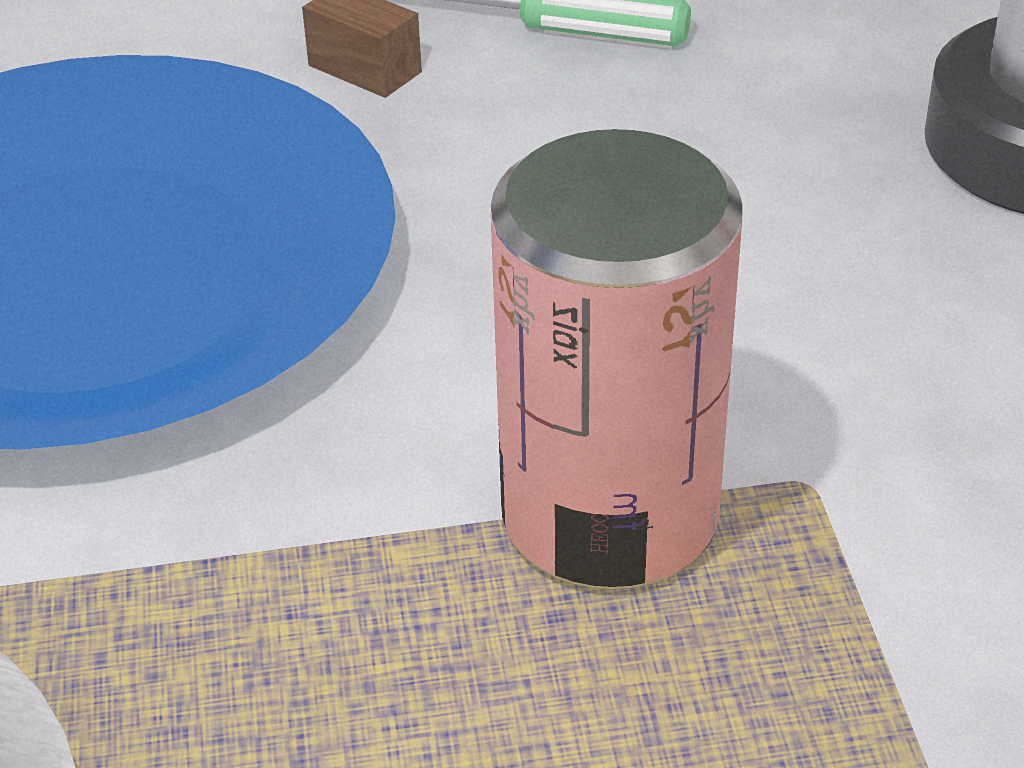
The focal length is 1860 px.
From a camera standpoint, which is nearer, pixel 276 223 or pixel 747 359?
pixel 747 359

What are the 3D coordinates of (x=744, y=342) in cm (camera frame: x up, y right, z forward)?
(1.4, 7.8, 62.7)

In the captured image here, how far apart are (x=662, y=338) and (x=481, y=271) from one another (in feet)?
0.621

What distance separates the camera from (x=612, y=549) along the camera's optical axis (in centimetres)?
52.9

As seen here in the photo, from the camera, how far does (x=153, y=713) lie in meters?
0.515

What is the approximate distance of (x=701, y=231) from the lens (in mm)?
472

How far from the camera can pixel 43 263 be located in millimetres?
660

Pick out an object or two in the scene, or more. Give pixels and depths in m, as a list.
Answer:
- block (363, 42): 0.730 m

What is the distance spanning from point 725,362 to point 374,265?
0.527 feet

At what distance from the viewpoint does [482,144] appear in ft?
2.349

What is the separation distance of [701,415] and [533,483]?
5.3 centimetres

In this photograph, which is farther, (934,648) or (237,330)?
(237,330)

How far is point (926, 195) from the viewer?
0.686 m

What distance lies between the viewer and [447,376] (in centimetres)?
61.8

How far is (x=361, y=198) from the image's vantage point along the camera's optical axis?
0.659 m

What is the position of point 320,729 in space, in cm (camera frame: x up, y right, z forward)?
(-9.5, -5.3, 51.0)

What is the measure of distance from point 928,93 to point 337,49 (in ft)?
0.771
